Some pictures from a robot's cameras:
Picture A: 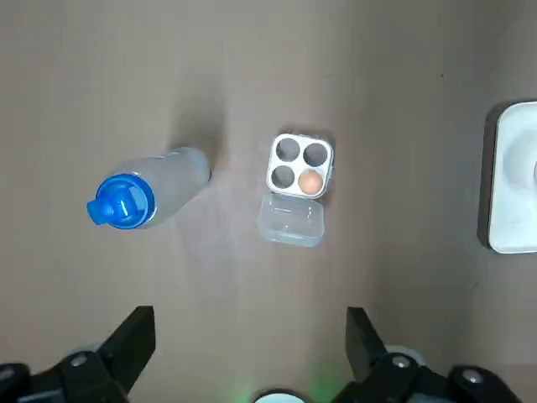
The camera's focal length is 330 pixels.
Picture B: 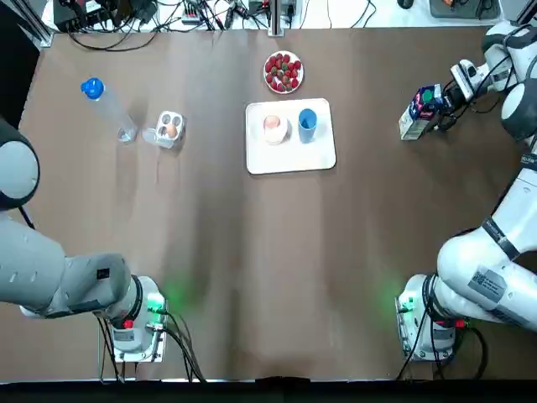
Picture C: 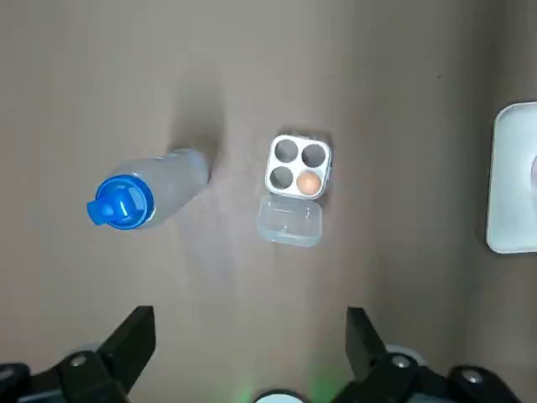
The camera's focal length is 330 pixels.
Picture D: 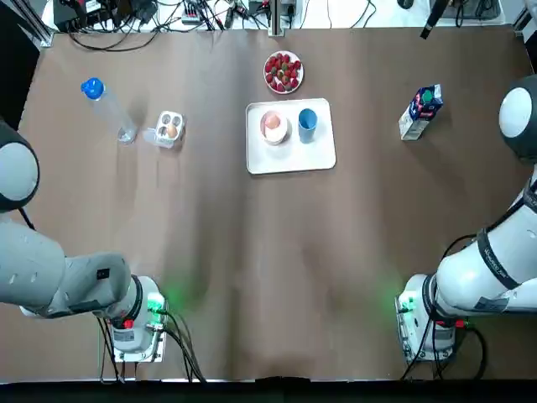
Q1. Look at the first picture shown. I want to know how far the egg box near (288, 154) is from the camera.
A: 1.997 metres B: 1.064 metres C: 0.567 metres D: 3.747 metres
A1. C

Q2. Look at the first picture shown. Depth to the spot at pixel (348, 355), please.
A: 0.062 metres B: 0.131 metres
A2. B

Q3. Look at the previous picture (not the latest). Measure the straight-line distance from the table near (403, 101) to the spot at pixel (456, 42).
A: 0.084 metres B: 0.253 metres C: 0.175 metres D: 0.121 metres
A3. D

